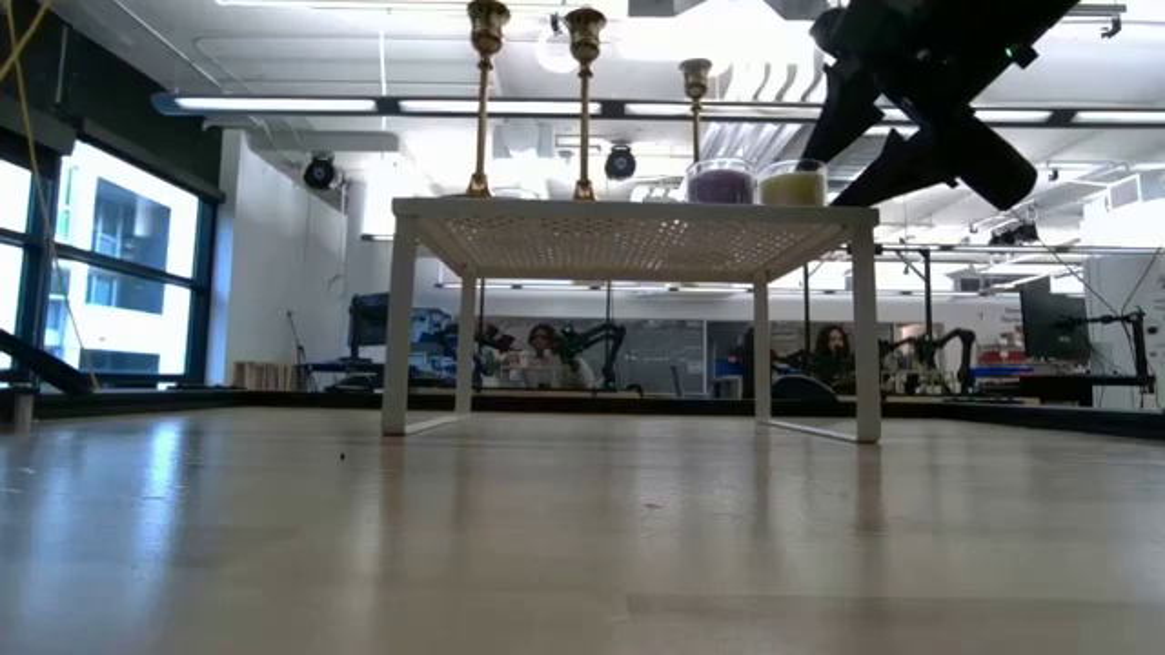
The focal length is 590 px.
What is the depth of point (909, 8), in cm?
32.8
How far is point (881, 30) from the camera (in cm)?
32.6
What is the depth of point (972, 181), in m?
0.33
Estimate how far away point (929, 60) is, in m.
0.32
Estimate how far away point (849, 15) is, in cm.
34.6
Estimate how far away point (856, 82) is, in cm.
41.2
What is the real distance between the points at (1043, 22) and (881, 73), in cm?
8.5
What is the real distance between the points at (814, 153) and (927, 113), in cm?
8.5
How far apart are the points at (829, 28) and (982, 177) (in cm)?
16.5
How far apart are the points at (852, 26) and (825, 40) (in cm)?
8.1
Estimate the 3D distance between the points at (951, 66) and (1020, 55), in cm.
6.9
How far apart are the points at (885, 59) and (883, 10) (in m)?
0.03
